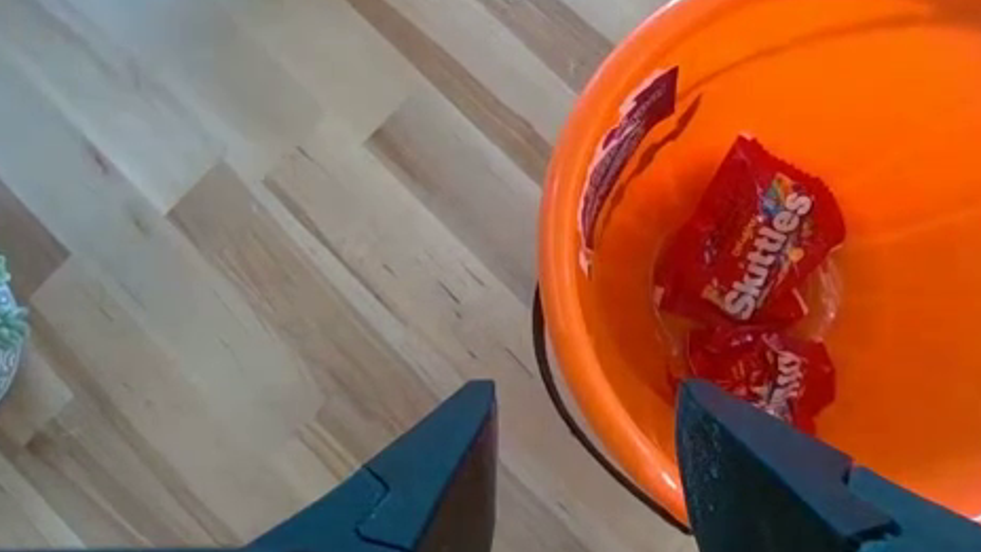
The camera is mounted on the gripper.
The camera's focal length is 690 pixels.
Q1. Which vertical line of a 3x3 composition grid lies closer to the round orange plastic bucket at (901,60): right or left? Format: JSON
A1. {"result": "right"}

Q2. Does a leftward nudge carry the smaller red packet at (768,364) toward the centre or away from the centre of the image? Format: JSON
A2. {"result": "toward the centre"}

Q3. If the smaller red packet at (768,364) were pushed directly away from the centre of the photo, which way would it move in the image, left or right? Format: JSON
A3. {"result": "right"}

